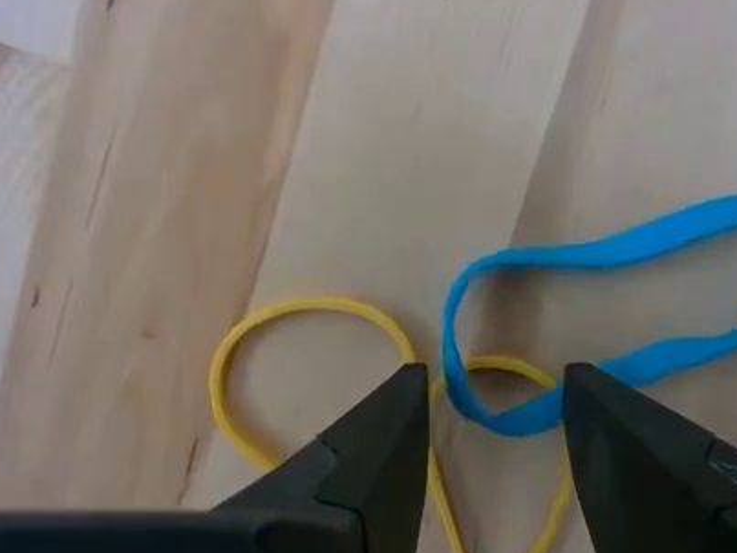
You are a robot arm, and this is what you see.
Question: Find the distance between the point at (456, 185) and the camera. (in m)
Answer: about 0.111 m

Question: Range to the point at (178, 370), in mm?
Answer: about 123 mm

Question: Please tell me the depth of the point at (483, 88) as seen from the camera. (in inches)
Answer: about 4.2 in

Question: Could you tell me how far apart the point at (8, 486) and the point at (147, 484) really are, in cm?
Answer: about 2.9 cm

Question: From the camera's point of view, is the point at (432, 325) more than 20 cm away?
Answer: no

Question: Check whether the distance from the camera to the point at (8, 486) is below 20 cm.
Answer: yes

